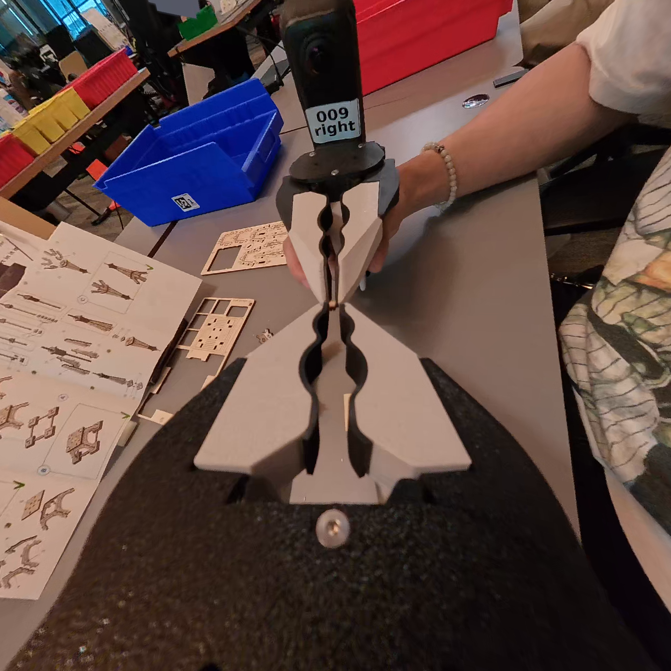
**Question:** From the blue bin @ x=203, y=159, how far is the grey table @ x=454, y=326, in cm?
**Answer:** I'd say 43.2 cm.

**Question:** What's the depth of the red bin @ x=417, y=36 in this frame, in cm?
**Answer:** I'd say 49.8 cm.

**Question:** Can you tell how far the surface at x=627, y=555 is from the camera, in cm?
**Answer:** It's 18.9 cm away.

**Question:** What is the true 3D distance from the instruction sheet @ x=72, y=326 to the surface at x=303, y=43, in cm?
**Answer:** About 34.8 cm.

